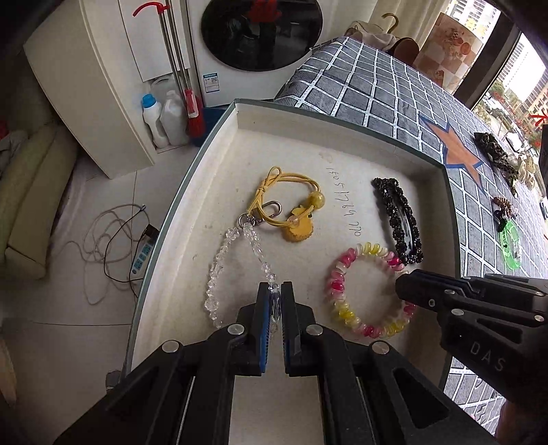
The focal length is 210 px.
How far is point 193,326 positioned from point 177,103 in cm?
90.5

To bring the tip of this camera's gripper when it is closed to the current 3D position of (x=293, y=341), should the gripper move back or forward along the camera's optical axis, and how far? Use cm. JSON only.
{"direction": "back", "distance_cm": 5.7}

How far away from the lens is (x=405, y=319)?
12.9 centimetres

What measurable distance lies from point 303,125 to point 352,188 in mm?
70

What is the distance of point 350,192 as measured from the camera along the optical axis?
0.167 metres

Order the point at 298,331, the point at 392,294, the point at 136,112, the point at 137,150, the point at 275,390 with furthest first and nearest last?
1. the point at 137,150
2. the point at 136,112
3. the point at 392,294
4. the point at 275,390
5. the point at 298,331

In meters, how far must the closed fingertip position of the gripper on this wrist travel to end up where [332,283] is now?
0.039

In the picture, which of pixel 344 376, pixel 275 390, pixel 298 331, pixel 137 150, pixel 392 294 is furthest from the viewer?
pixel 137 150

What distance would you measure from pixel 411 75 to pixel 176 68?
0.762 m

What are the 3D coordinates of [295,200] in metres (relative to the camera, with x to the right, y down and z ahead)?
(0.015, -0.025, 0.160)

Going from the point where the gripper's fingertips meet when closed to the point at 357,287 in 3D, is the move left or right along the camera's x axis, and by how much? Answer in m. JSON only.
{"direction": "right", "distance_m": 0.058}

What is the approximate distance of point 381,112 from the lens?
0.725 ft

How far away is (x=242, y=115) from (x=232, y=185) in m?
0.070

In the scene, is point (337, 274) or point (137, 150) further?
point (137, 150)

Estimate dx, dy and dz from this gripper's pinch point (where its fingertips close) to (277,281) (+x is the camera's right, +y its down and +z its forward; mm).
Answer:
(1, -3, 8)

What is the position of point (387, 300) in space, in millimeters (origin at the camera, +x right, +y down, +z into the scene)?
(84, 50, 138)

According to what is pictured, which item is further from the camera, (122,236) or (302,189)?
(122,236)

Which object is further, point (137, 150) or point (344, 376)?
point (137, 150)

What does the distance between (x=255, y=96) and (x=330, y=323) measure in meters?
1.120

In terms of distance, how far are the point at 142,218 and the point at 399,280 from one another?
885 mm

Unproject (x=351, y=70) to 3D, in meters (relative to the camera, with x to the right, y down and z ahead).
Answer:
(0.132, -0.287, 0.271)

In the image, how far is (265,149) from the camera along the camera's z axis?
0.178 m

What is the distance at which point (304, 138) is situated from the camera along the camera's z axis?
180 millimetres

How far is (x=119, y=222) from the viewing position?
2.382 ft

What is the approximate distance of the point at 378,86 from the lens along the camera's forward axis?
0.242 m

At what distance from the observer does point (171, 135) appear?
31.70 inches

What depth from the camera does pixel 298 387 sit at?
0.115 meters
